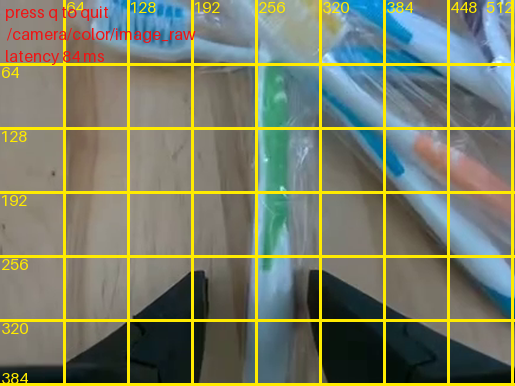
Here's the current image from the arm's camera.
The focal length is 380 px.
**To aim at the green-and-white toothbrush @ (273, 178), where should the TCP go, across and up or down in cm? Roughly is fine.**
About 1 cm to the right and 3 cm up.

